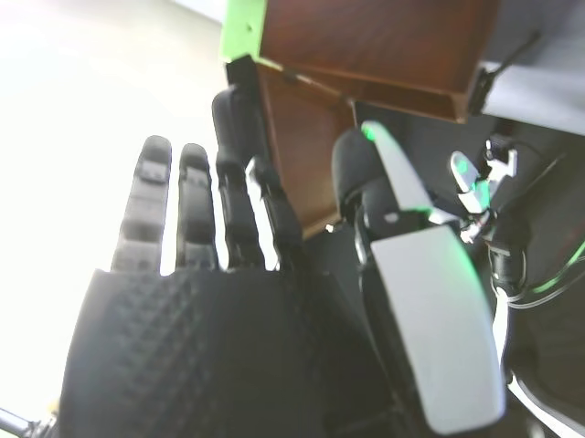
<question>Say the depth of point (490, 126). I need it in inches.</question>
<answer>26.4</answer>
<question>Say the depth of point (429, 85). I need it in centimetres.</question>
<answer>14.6</answer>
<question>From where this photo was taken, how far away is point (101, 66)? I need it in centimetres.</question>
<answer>31.1</answer>
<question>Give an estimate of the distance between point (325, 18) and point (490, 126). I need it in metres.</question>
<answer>0.698</answer>
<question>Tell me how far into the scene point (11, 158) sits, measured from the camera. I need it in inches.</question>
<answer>11.6</answer>
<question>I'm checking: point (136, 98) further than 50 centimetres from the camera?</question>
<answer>no</answer>
